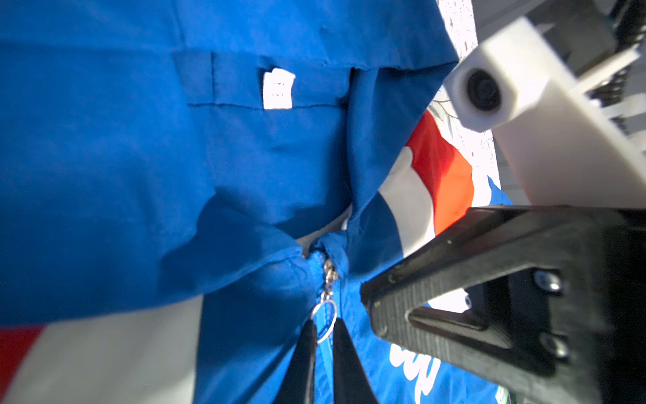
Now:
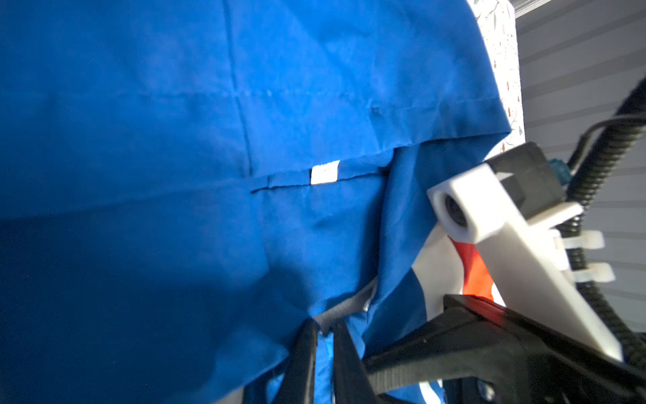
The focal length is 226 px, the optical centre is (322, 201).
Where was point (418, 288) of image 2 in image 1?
[389, 214]
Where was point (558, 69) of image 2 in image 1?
hidden
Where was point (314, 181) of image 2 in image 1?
[267, 106]
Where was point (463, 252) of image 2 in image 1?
[429, 184]
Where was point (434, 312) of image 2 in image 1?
[404, 239]
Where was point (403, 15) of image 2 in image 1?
out of view
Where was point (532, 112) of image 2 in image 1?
hidden
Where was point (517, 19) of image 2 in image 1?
out of view
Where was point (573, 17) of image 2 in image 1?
out of view
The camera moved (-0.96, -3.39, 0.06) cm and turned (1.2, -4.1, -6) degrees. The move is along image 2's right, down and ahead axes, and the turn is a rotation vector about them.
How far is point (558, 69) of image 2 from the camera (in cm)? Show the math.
Match in image 1: hidden, so can't triangulate
Depth: about 43.8 cm
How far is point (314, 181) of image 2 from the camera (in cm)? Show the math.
Match in image 1: (267, 106)
Lens distortion: small, but non-square pixels can throw off triangulation
Depth: about 10.7 cm
